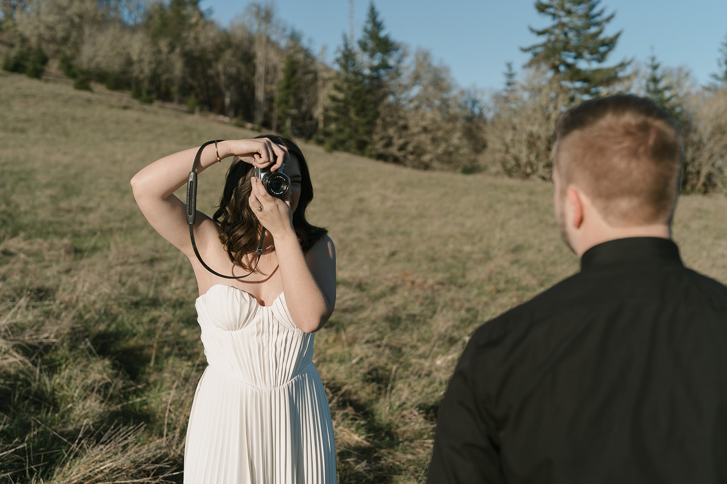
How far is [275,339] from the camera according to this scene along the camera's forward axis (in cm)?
196

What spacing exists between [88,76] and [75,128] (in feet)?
68.1

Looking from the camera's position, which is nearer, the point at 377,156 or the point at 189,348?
the point at 189,348

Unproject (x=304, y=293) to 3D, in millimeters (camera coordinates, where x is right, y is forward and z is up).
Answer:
(-227, 1786, -196)

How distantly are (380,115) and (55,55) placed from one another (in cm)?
3144

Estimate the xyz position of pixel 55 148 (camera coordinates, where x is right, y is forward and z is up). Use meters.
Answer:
(-10.94, 16.56, 3.32)

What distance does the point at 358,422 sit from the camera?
11.1ft

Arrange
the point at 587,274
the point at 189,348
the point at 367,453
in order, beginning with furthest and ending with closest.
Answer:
the point at 189,348 → the point at 367,453 → the point at 587,274

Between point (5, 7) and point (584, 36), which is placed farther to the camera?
point (5, 7)

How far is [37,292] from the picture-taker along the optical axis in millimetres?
4758

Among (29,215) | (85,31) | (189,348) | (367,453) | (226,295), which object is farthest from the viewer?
(85,31)

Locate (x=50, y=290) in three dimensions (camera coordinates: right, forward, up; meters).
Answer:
(-3.28, 4.89, -0.50)

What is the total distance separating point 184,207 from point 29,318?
2.72 metres

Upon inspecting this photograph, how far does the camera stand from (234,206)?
7.12 ft

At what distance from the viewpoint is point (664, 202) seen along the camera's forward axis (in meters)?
0.95

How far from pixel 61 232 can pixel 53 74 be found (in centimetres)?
3942

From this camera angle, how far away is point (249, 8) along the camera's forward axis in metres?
44.8

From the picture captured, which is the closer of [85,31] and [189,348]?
[189,348]

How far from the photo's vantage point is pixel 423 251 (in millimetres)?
9914

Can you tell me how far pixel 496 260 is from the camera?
31.4 feet

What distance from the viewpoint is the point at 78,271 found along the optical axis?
5.74 metres

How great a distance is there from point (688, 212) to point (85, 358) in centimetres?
1876

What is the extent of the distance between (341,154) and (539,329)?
114 feet
